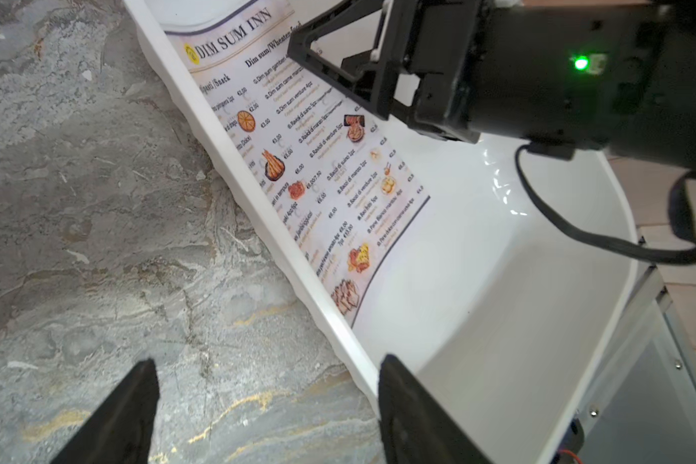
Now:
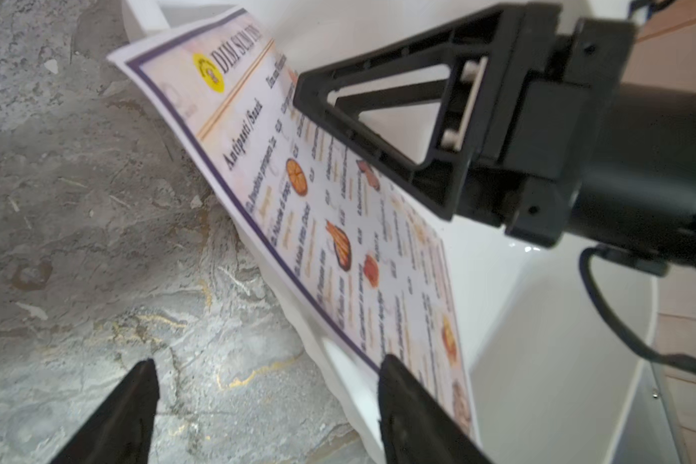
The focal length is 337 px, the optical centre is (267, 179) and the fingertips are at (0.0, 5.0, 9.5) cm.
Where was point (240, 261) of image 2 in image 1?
[238, 223]
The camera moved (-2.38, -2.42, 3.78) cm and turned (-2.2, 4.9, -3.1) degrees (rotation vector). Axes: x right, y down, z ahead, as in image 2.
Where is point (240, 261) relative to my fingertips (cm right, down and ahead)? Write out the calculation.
Match in image 1: (238, 223)
Lens distortion: small
Corrected for the turn = (238, 223) rotated by (2.2, -4.9, 3.1) degrees = (207, 208)
Parallax in y = 208 - 261 = -53 px
Pixels from centre = 208 - 179 = 29 px
Depth = (focal length * move down - pixels from centre * move ahead) / parallax = (337 * (-2.42) - 29 * 3.78) / (-53) = (-815.54 - 109.62) / (-53) = -925.16 / (-53) = 17.5 cm
Right of the camera: about -1.4 cm
Down from the camera: about 3.9 cm
From the fingertips = (right, down, depth) - fingertips = (-1.4, 3.9, 17.5) - (0.0, 5.0, 9.5) = (-1.4, -1.1, 8.0) cm
Between the fingers? no
